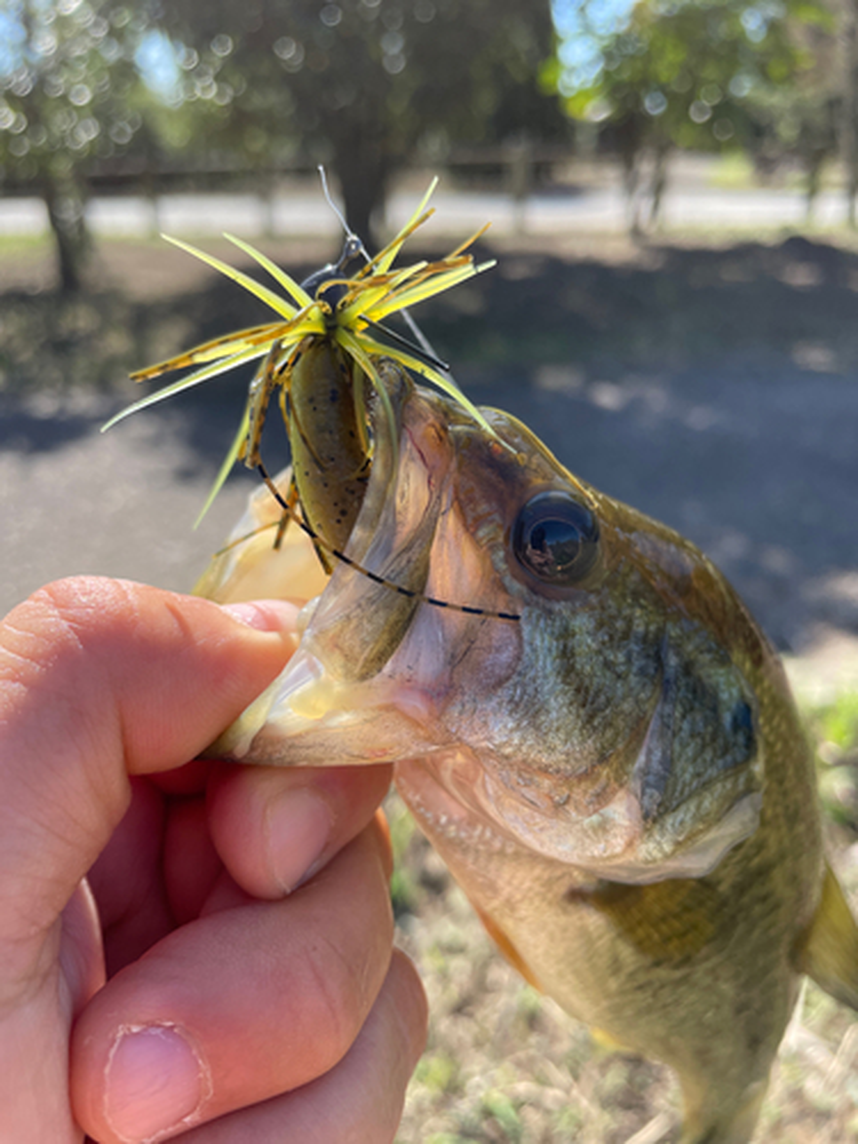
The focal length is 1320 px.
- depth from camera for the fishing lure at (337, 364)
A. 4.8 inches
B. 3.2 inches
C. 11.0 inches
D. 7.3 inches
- D
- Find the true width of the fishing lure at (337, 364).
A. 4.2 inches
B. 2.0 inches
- B
